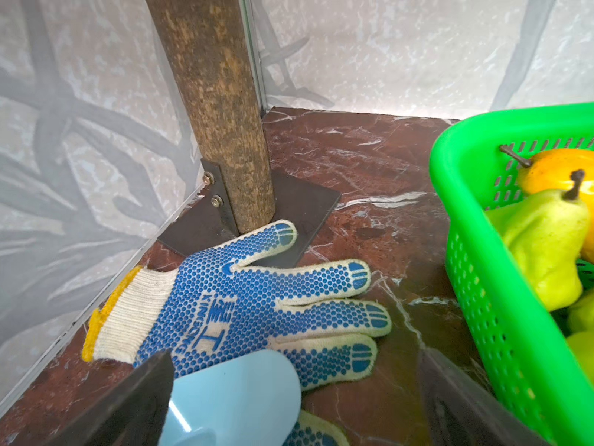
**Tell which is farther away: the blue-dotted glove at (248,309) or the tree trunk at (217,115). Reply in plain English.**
the blue-dotted glove

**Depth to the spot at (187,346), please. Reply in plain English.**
The camera is 17.8 cm from the spot at (187,346).

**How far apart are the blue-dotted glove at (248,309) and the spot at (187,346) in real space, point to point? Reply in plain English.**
Approximately 4.8 cm.

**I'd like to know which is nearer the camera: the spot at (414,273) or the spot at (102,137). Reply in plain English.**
Should be the spot at (414,273).

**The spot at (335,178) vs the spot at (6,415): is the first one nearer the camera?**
no

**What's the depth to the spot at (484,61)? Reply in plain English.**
33.8 cm or so.

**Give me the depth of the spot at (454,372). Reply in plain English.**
Roughly 8.0 cm.

